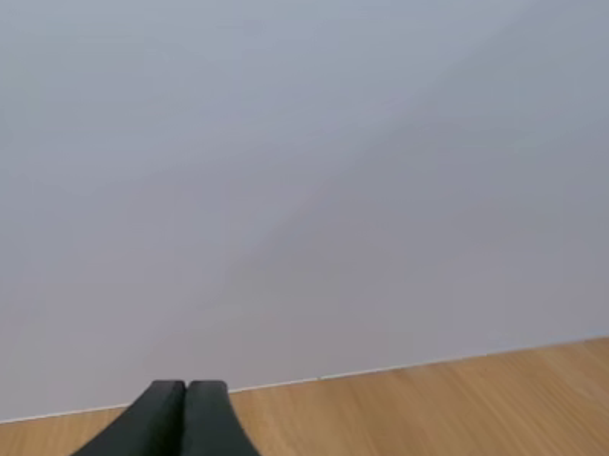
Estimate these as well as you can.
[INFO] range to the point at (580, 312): 22.6 inches
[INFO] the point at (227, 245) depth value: 18.6 inches
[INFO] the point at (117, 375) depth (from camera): 19.3 inches
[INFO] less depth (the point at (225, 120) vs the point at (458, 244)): The point at (225, 120)
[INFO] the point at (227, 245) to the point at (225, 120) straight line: 3.9 inches
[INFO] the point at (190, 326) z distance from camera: 19.3 inches
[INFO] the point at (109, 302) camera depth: 18.4 inches
